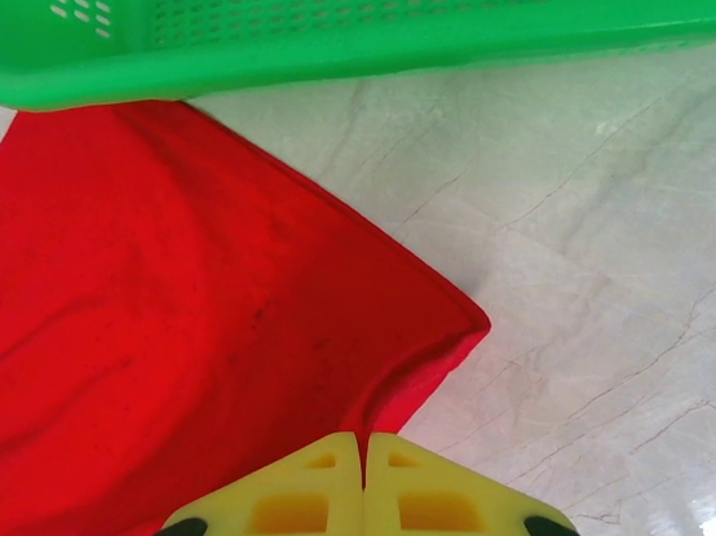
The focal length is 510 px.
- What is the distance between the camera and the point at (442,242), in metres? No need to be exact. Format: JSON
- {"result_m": 0.24}
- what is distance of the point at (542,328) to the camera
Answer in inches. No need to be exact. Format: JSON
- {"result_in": 9}
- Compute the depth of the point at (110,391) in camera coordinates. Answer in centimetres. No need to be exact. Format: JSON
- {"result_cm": 28}
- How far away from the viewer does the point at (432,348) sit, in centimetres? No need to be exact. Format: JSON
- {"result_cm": 24}
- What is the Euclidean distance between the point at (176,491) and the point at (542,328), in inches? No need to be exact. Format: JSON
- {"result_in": 8}
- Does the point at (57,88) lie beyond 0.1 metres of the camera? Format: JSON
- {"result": true}
